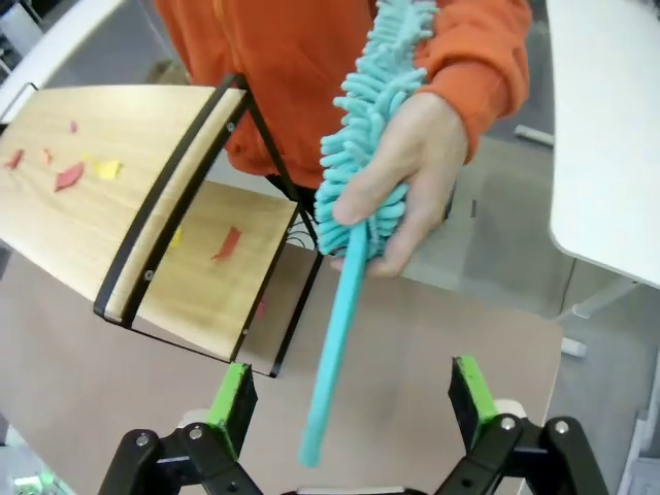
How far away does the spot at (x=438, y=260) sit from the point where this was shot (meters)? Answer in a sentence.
The spot at (x=438, y=260) appears at a camera distance of 1.489 m.
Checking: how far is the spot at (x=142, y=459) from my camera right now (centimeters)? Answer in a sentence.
The spot at (x=142, y=459) lies at roughly 8.1 cm from the camera.
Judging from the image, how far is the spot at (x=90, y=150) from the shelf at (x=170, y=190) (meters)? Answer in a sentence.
From the spot at (x=90, y=150) to the shelf at (x=170, y=190) it is 0.132 m.
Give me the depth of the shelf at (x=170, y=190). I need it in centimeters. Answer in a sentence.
The depth of the shelf at (x=170, y=190) is 24.6 cm.
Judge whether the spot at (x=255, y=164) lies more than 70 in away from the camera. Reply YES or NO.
NO
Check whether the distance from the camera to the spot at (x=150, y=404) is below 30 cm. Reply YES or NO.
NO
